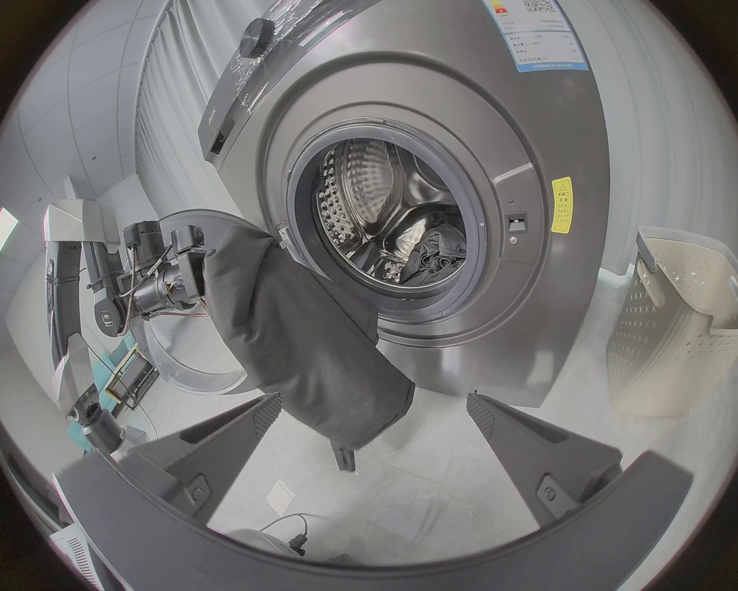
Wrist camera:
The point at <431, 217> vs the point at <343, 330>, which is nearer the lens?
the point at <343, 330>
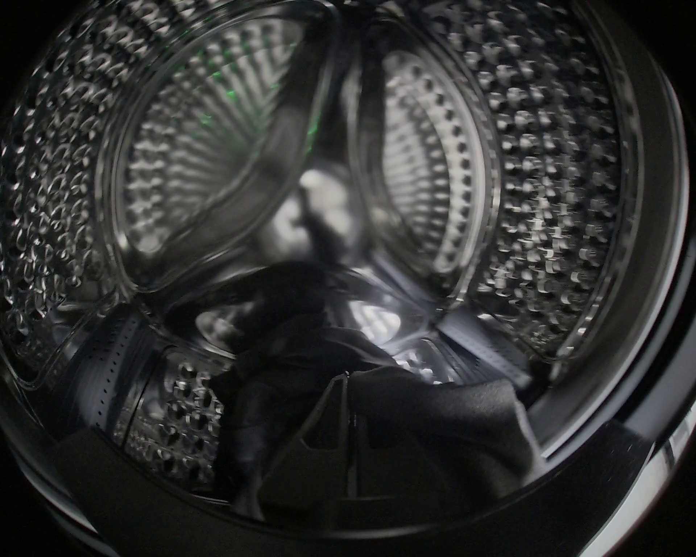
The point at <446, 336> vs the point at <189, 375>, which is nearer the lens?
the point at <189, 375>
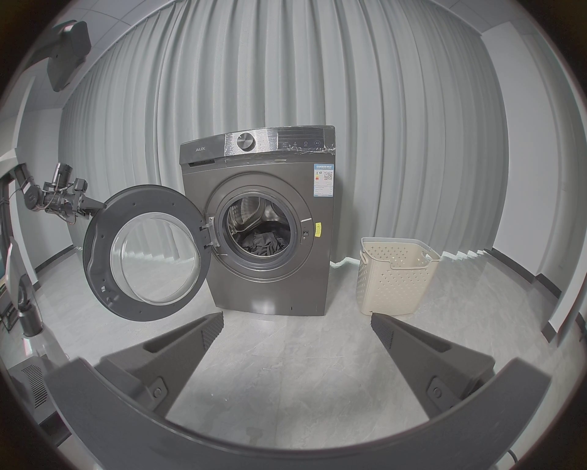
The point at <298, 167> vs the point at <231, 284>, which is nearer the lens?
the point at <298, 167>
